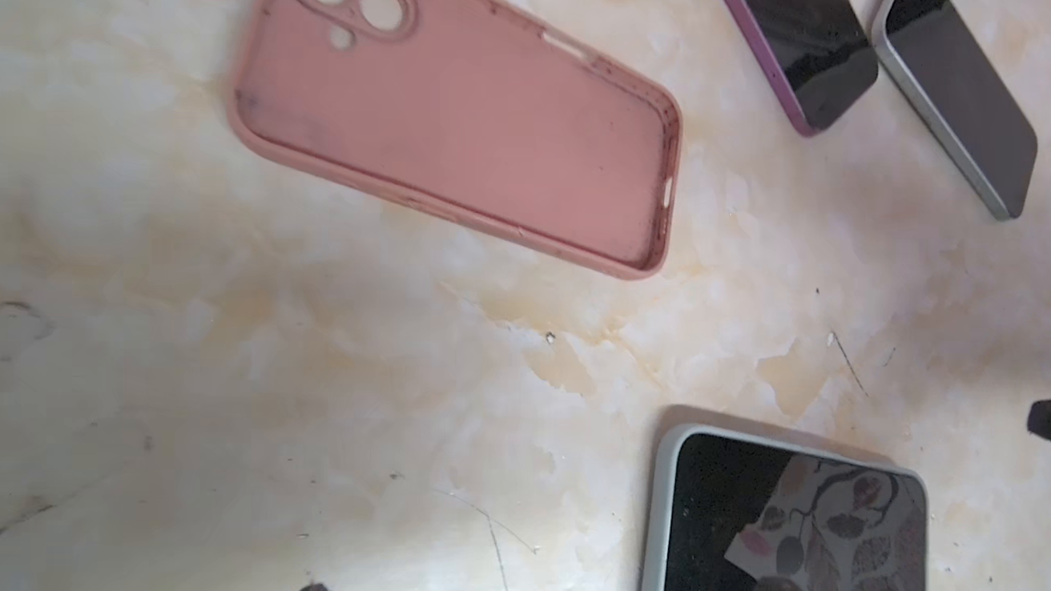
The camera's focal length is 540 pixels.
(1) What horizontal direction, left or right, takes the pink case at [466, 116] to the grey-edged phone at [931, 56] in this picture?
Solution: right
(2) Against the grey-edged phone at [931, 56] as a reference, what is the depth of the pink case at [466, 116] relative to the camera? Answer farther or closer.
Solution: closer
